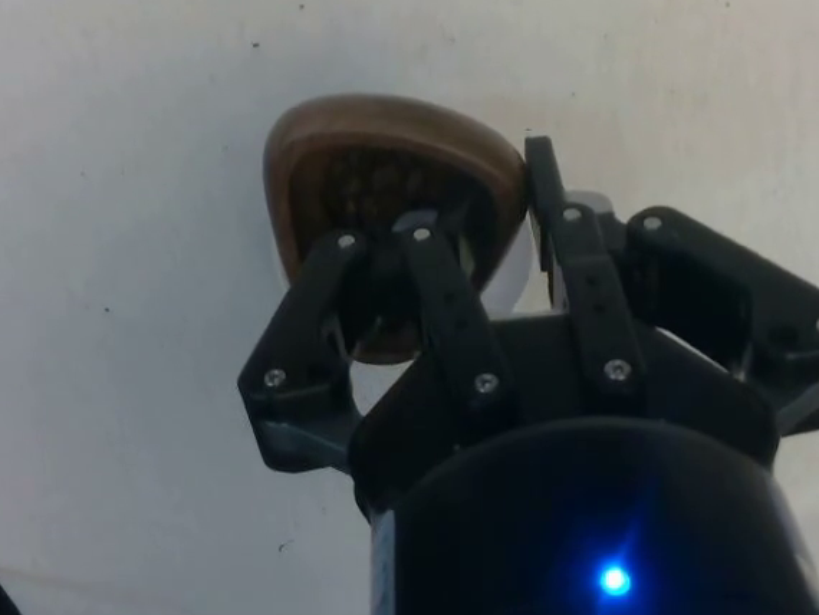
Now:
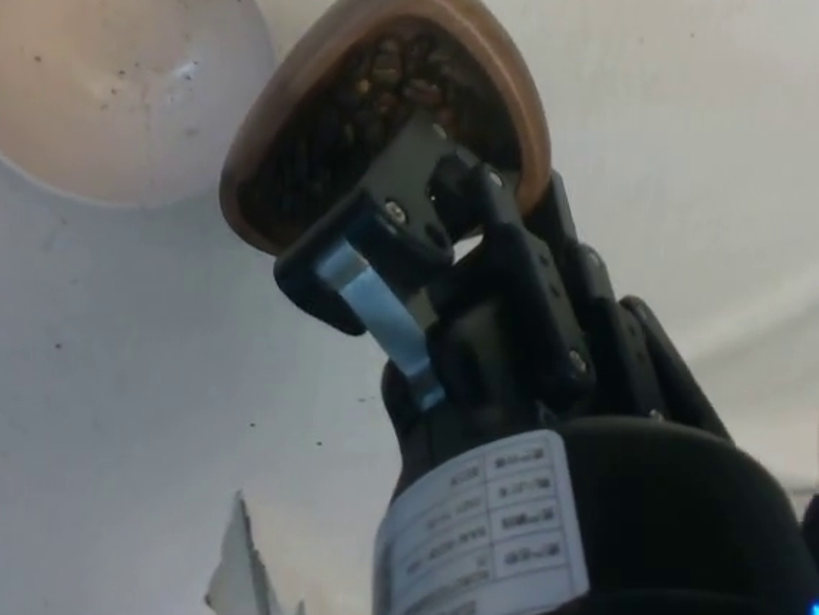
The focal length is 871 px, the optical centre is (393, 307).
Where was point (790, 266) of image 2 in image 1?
out of view
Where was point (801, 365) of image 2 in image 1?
out of view
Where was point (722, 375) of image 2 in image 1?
out of view
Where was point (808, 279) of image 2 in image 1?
out of view
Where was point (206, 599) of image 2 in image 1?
out of view
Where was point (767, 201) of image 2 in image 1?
out of view
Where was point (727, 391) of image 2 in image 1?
out of view
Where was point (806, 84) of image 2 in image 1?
out of view
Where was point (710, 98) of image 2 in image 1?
out of view
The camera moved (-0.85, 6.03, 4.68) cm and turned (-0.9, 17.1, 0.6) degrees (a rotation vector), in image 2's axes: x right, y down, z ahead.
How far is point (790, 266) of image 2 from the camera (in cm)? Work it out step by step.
In image 1: out of view, so can't triangulate
Estimated depth ≈ 51.3 cm
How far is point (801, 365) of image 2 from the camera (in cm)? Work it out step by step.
In image 1: out of view, so can't triangulate
Estimated depth ≈ 56.6 cm
